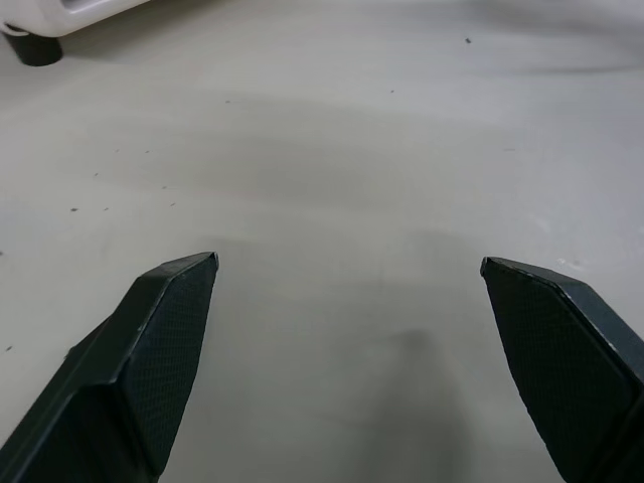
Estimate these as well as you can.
**How far away does point (158, 459) sit from the point where this was shot (millimeters)? A rough figure will do. Tell me briefly.**
About 66 mm from the camera.

**Find the difference in distance from the camera, point (357, 282) versus point (195, 267). (in millimeters) A rough figure will do. Tell me briefly.**
Around 33 mm, I think.

**Estimate the distance between the camera and point (386, 374). (in millimeters) A rough figure will do. Tell me briefly.**
Looks like 102 mm.

**Is point (35, 41) further back in the scene than point (163, 296)? Answer yes or no.**
yes

**Please tell me the depth of point (76, 58) as seen from the camera. (in millimeters) A rough figure will do. Tell me briefly.**
I'd say 193 mm.

